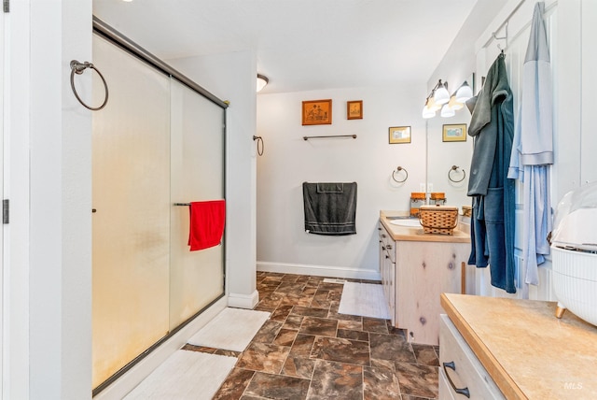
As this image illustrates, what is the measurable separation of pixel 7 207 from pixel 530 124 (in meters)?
1.89

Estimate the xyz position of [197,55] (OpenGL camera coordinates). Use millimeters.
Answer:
(-994, 1415, -2492)

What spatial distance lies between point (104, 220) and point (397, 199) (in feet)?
9.41

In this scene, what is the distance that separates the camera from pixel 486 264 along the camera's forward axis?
4.43 feet

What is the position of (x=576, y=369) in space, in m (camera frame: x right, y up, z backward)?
(0.49, -0.30, -0.45)

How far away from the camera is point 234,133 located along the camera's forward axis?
2393 mm

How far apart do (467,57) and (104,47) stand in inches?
93.9

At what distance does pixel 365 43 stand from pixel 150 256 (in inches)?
93.5

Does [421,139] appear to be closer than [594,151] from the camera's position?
No

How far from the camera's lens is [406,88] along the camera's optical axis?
3086mm

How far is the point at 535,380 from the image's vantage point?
422mm

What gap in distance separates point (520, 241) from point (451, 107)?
1443 millimetres

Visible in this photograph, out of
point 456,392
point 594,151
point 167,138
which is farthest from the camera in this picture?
point 167,138

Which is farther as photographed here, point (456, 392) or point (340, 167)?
point (340, 167)

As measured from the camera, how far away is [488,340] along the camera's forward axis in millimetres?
547

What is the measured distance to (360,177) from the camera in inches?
126

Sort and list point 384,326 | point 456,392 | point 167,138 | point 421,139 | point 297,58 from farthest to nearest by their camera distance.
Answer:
point 421,139
point 297,58
point 384,326
point 167,138
point 456,392

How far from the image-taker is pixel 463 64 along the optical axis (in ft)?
6.67

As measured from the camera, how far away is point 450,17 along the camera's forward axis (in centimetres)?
187

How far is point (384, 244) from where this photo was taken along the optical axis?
7.90 ft

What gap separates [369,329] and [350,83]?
105 inches

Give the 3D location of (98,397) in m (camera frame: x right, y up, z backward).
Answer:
(-0.94, -0.93, -1.19)

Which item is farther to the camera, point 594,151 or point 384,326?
point 384,326
